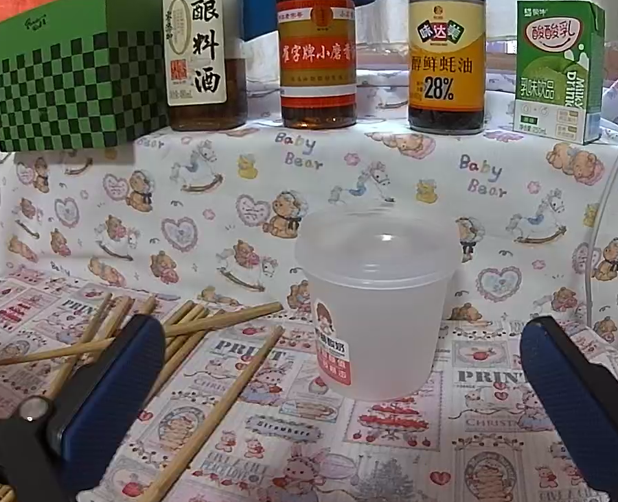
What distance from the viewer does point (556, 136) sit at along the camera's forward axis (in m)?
0.264

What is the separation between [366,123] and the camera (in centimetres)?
33.0

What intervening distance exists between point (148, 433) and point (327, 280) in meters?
0.144

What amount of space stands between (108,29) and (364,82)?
0.236 metres

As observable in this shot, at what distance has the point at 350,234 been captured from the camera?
0.826ft

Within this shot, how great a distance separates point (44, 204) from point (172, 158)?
0.581ft

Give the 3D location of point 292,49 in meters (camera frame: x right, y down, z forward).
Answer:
(-0.015, -0.152, 0.291)

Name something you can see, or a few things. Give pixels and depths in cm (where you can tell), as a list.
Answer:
- white cable (588, 267)
- translucent plastic cup (378, 302): 21.0 cm
- green drink carton (559, 68): 24.5 cm

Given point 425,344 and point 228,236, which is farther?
point 228,236

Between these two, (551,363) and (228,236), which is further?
(228,236)

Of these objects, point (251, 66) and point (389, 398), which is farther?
point (251, 66)

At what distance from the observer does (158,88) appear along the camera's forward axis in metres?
0.342

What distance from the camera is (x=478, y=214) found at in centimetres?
28.2

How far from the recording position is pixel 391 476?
19.4 centimetres

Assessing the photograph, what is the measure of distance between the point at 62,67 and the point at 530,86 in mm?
380

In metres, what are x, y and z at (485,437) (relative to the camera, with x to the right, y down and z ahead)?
(0.098, 0.110, 0.210)

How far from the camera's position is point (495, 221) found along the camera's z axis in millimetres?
281

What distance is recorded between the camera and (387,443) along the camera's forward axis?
217 mm
